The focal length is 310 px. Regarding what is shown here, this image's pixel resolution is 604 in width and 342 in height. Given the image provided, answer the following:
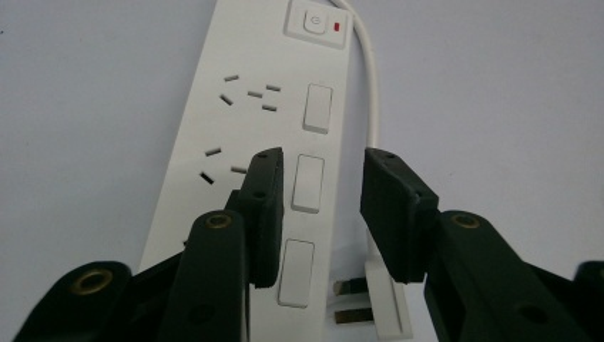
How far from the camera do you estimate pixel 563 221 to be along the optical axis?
0.700ft

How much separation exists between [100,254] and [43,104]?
89 mm

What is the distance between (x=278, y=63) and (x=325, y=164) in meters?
0.065

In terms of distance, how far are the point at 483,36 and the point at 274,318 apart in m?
0.262

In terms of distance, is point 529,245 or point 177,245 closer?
point 177,245

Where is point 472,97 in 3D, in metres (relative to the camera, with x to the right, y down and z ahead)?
(0.126, -0.055, 0.229)

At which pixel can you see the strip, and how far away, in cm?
(235, 107), 16.4 cm

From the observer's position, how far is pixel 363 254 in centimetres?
17.9

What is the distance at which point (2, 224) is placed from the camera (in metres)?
0.149

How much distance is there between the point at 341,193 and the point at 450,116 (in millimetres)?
103

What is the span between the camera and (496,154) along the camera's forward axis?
21.8 centimetres

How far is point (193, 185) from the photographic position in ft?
0.486

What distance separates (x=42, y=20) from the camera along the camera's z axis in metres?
0.181

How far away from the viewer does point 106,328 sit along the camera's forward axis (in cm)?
5.0

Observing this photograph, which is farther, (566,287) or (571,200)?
(571,200)

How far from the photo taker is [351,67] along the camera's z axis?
21.4 cm

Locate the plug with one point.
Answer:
(371, 302)

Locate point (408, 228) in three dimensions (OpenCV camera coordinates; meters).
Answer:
(0.027, 0.015, 0.078)

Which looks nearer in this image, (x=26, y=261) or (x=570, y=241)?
(x=26, y=261)
